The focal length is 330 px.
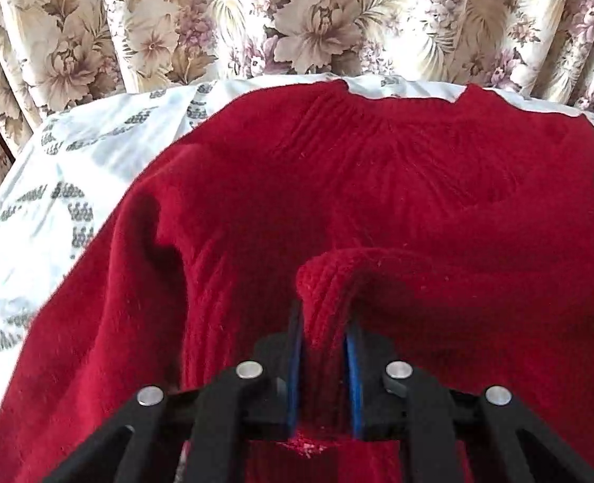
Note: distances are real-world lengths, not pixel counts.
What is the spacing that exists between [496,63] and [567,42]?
16.0 centimetres

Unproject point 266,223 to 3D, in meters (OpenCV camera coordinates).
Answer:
(-0.016, -0.009, 0.170)

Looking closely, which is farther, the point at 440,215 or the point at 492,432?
the point at 440,215

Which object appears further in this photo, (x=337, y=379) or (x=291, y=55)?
(x=291, y=55)

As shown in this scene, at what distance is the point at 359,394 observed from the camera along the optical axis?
0.07 m

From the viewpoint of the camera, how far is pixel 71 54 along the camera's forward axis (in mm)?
409

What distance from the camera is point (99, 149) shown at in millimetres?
254

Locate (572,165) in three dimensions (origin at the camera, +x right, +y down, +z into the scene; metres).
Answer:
(0.244, -0.064, 0.207)

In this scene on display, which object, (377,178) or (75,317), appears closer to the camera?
(75,317)

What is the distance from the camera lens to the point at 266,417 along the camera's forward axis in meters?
0.07

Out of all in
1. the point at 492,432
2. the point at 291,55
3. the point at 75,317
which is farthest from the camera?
the point at 291,55

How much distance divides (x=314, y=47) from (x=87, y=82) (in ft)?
1.43

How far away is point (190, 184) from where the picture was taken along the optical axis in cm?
17.1

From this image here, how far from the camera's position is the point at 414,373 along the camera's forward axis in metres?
0.07

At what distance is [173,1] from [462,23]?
1.483 ft

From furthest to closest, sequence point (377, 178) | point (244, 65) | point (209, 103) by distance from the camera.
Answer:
point (244, 65) > point (209, 103) > point (377, 178)

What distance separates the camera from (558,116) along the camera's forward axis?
27.3cm

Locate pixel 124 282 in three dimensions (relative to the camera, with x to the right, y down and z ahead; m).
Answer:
(-0.086, 0.021, 0.146)

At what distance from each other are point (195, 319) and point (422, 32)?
46.6 centimetres

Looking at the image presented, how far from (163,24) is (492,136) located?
49.9 centimetres

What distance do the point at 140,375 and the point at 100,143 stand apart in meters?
0.23

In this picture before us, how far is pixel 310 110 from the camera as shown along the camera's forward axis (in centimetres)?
24.5

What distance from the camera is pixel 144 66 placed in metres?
0.44
